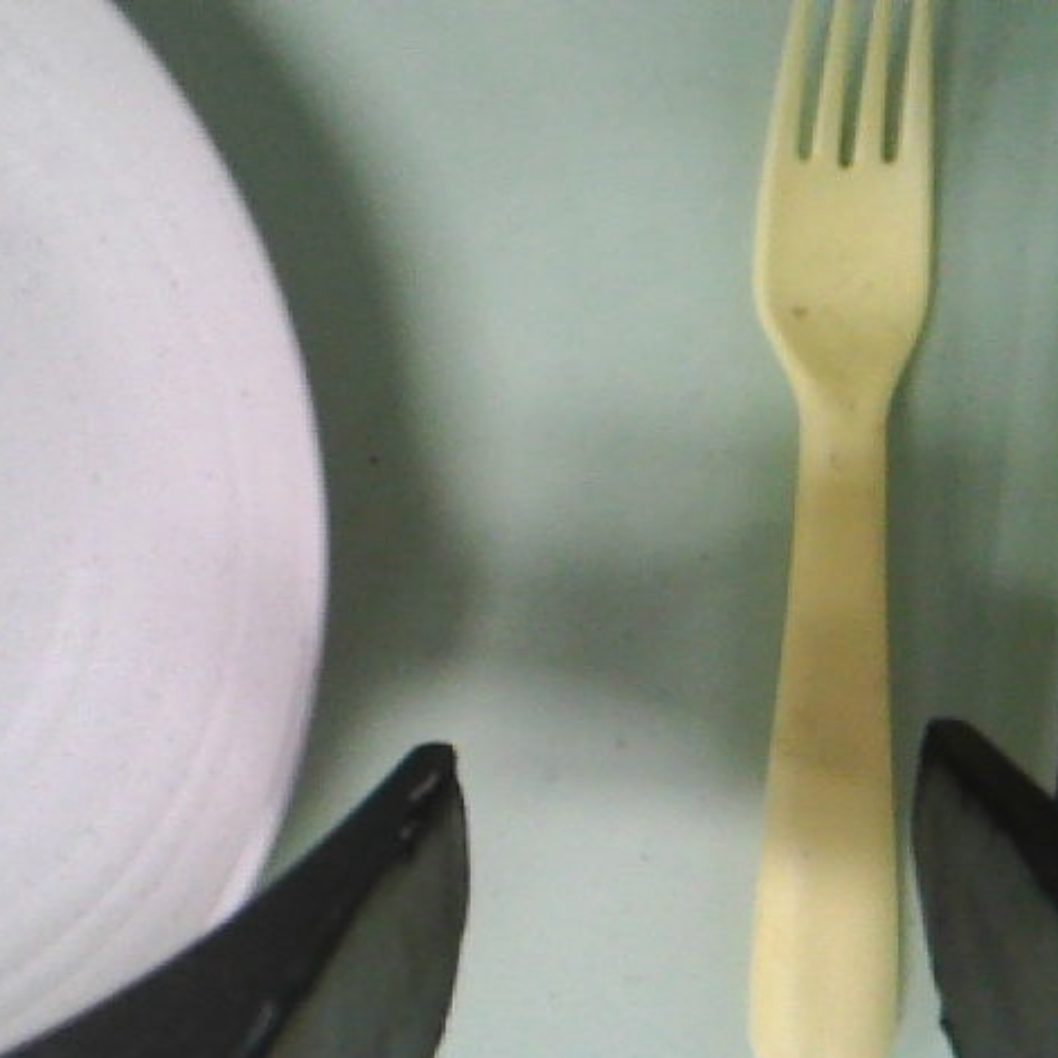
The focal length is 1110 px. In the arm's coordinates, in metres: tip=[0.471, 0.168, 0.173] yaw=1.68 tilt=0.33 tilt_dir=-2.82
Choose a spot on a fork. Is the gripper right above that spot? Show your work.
Fork: at (843, 212)
Going straight down, the gripper lands at: (732, 714)
Error right in the image: about 0.017 m
Error up in the image: about 0.073 m
Image right, in the arm's axes = (cos(yaw), sin(yaw)) = (cos(1.68), sin(1.68)) = (-0.109, 0.994)
Image up, in the arm's axes = (-sin(yaw), cos(yaw)) = (-0.994, -0.109)
Move = error right * image right + error up * image up = 0.017 * (-0.109, 0.994) + 0.073 * (-0.994, -0.109) = (-0.074, 0.009) m
New position = tip + move = (0.471, 0.168) + (-0.074, 0.009) = (0.397, 0.177) m
Distance to move = sqrt((-0.074)^2 + 0.009^2) = 0.075 m
Lined up (within 0.02 m)? 0.075 >= 0.02, so no
